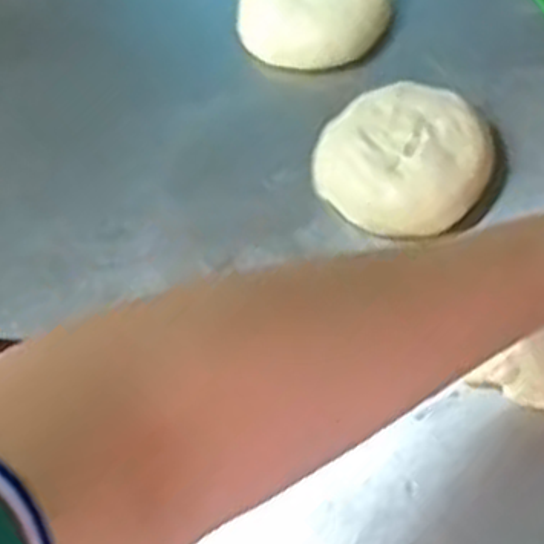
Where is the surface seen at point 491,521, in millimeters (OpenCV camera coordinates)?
(101, 115, 525)

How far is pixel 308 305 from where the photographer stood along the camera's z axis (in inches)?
13.99

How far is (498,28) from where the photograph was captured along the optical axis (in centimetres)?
64.2

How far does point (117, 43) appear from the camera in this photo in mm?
691

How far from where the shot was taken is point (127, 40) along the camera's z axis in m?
0.690

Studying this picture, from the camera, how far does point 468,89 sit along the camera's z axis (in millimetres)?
635

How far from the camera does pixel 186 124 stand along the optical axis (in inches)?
25.94

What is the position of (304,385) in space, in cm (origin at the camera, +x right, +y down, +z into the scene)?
(1.0, 3.4, 35.0)

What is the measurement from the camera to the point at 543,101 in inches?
24.47

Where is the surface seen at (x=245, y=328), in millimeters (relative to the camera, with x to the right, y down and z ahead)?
(-7, 17, 338)

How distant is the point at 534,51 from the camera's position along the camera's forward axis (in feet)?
2.078

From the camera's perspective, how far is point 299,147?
64.4 cm
